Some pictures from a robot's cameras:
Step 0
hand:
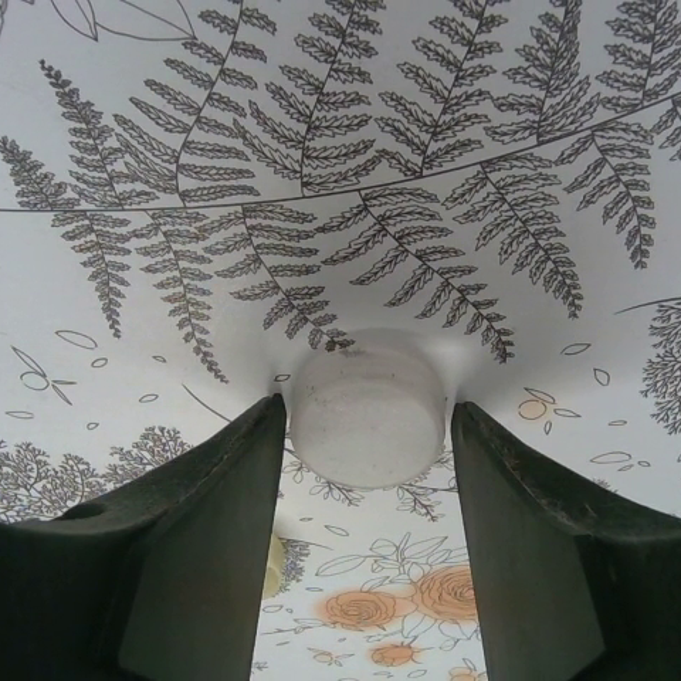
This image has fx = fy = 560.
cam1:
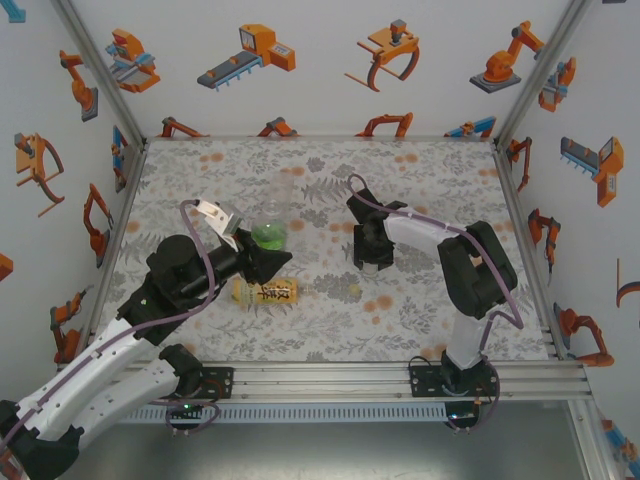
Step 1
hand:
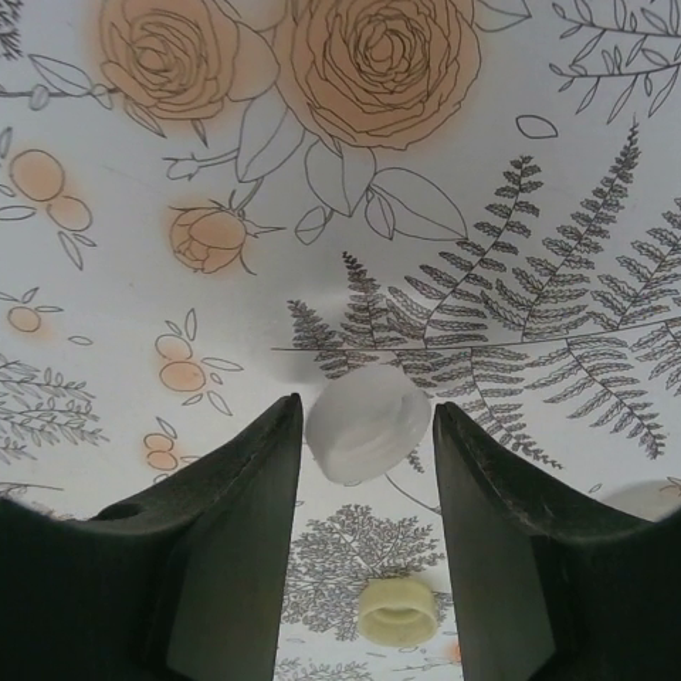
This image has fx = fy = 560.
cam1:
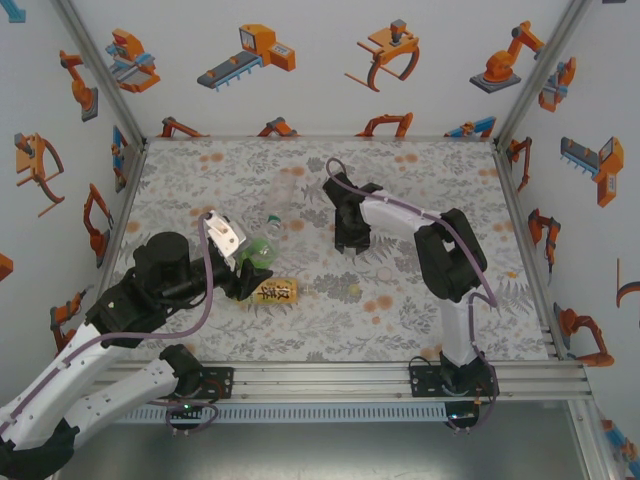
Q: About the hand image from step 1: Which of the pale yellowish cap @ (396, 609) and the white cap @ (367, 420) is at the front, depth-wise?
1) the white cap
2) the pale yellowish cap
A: 1)
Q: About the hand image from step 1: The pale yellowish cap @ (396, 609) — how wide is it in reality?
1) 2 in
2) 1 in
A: 2)
